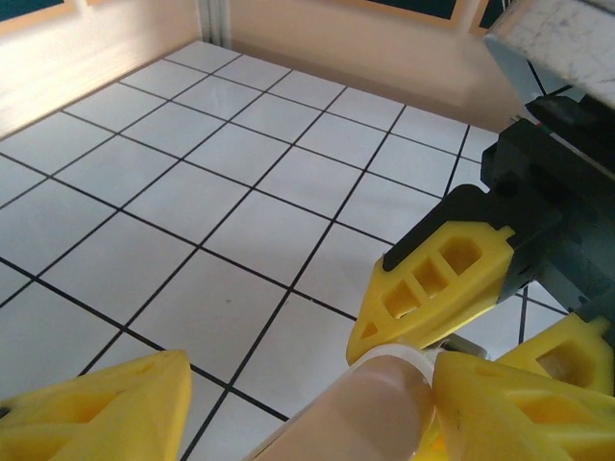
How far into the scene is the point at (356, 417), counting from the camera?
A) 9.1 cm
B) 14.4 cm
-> A
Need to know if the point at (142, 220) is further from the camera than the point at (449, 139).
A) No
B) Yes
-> A
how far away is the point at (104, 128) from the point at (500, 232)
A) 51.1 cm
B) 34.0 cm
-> A
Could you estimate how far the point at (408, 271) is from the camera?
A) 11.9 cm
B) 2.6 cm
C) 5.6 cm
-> A
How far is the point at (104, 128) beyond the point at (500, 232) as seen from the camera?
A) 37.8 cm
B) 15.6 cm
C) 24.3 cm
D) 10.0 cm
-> A
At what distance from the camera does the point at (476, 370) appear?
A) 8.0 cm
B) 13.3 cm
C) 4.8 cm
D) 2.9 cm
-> A
